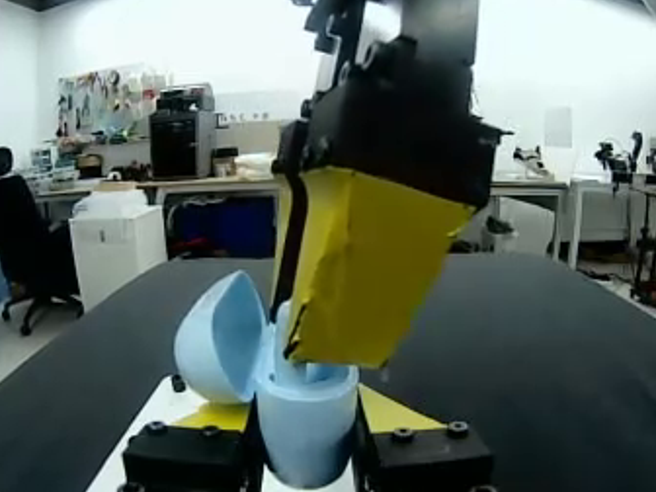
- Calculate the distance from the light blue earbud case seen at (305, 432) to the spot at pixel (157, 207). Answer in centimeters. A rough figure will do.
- 239 centimeters
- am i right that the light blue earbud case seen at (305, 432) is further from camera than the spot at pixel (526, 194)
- no
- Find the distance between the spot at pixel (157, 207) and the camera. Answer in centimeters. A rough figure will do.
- 225 centimeters
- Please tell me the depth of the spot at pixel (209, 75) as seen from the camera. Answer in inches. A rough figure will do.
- 115 inches
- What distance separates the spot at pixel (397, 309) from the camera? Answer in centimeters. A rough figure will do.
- 7 centimeters
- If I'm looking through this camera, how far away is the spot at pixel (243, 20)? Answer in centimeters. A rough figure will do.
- 282 centimeters
